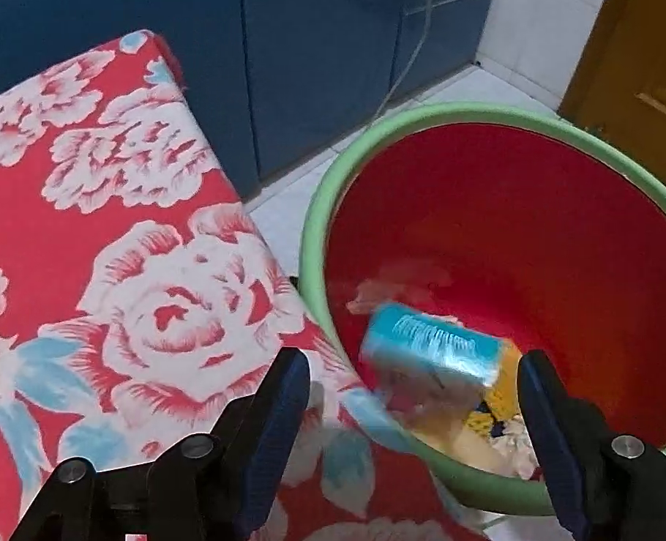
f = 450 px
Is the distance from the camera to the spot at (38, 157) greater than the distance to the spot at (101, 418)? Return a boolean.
true
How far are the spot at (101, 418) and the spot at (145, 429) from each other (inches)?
Going straight from the spot at (101, 418) to the spot at (145, 429) covers 0.8 inches.
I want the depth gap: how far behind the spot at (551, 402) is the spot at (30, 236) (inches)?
The difference in camera distance, the spot at (30, 236) minus the spot at (551, 402), is 4.3 inches.
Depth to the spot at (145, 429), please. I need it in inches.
The distance from the camera to the spot at (145, 429) is 5.9 inches.
